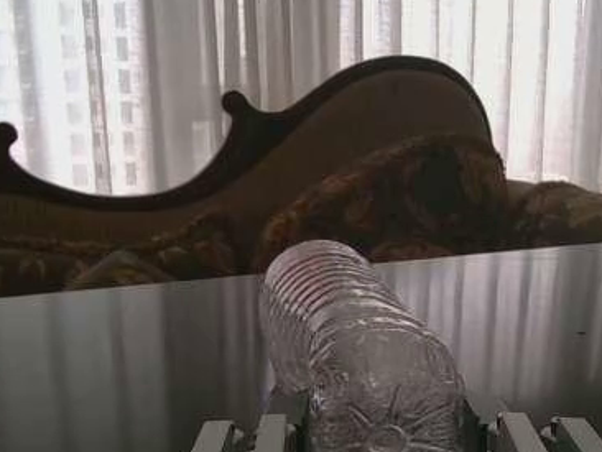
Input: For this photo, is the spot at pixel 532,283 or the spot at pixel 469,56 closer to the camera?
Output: the spot at pixel 532,283
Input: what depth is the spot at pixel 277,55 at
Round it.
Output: 2.3 metres
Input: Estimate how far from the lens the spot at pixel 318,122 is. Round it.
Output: 1.8 metres
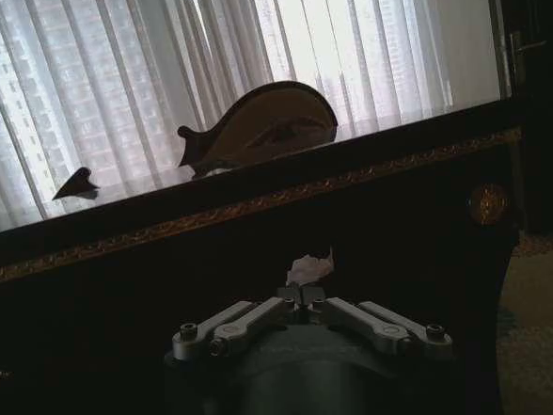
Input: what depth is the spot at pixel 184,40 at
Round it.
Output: 1.9 metres
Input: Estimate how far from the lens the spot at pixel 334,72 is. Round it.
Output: 2.1 metres
